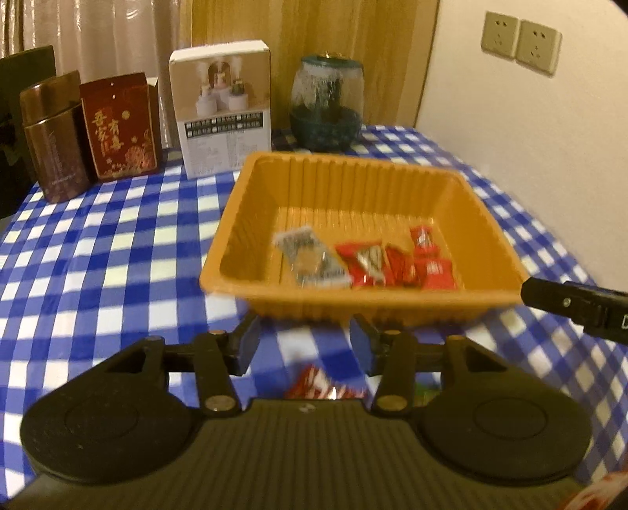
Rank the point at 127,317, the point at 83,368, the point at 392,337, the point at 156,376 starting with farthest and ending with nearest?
the point at 127,317
the point at 83,368
the point at 392,337
the point at 156,376

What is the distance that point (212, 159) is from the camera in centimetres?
40.3

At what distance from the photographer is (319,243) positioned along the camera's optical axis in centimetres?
28.5

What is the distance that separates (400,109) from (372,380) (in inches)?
24.17

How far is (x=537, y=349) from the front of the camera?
0.222 m

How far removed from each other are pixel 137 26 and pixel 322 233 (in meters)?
1.269

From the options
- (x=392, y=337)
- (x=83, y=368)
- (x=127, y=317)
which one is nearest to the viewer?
(x=392, y=337)

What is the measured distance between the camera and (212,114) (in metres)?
0.356

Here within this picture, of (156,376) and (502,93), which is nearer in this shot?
(156,376)

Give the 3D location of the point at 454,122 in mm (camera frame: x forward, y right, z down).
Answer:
(538, 322, -274)

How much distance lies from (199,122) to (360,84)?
0.865 ft

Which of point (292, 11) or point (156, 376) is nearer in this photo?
point (156, 376)

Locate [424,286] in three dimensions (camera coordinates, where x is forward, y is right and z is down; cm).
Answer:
(26.0, 11.1, 3.7)

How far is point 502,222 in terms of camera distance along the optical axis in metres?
0.386

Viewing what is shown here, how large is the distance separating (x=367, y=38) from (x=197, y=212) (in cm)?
47.1

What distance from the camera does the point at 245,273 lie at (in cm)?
24.5

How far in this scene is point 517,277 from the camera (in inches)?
8.41

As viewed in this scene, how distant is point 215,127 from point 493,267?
385 millimetres

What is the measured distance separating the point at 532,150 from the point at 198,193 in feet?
1.822

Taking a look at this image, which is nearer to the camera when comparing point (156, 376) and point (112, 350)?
point (156, 376)

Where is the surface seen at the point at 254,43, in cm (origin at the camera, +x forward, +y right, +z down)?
(33.7, -7.4, -29.0)

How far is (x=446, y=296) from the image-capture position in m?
0.191

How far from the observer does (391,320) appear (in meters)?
0.249
